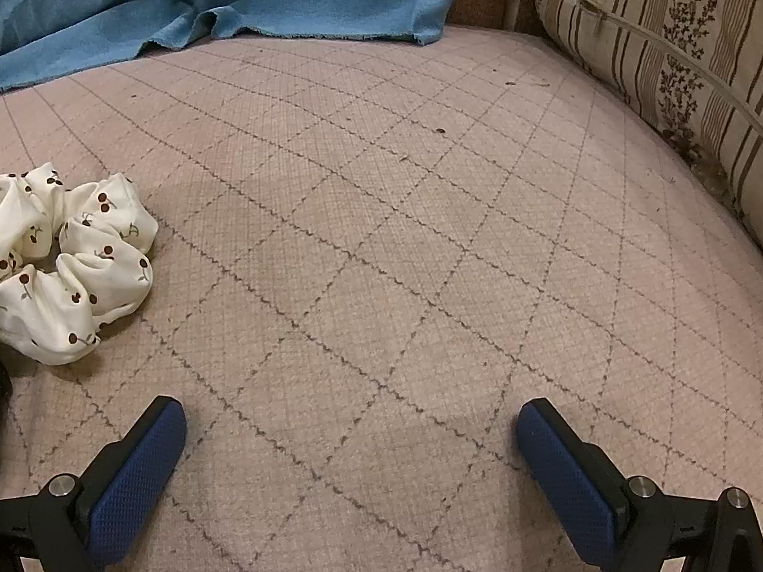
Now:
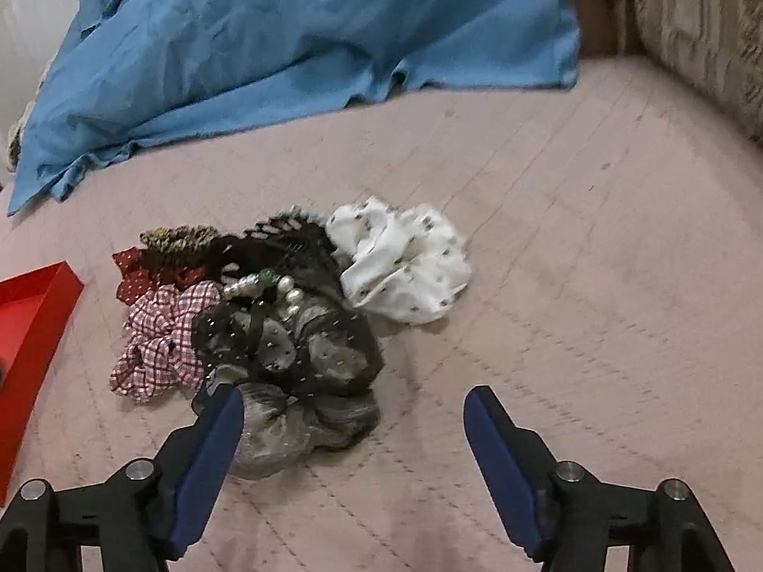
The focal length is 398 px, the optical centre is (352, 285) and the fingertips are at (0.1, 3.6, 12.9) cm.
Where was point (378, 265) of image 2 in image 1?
out of view
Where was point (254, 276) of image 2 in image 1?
out of view
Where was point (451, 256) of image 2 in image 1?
[114, 257]
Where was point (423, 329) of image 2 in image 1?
[58, 374]
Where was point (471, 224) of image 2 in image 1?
[192, 202]
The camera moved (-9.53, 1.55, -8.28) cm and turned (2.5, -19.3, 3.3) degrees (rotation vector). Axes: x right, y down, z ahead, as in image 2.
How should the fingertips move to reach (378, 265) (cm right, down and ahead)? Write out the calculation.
In image 1: out of view, so can't triangulate
Depth: about 19.6 cm
Right of the camera = (x - centre x) * depth / focal length = (378 - 352) * 19.6 / 398 = 1.3 cm
Down from the camera = (y - centre y) * depth / focal length = (265 - 285) * 19.6 / 398 = -1.0 cm
From the fingertips = (right, down, depth) - fingertips = (1.3, -1.0, 19.6) - (0.1, 3.6, 12.9) = (1.2, -4.6, 6.7) cm
Between the fingers? no
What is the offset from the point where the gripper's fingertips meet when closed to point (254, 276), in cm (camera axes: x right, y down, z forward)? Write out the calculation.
In image 1: out of view, so can't triangulate
Depth: about 23.2 cm
Right of the camera = (x - centre x) * depth / focal length = (254 - 352) * 23.2 / 398 = -5.7 cm
Down from the camera = (y - centre y) * depth / focal length = (276 - 285) * 23.2 / 398 = -0.5 cm
From the fingertips = (right, down, depth) - fingertips = (-5.7, -0.5, 23.2) - (0.1, 3.6, 12.9) = (-5.8, -4.1, 10.3) cm
Between the fingers? no
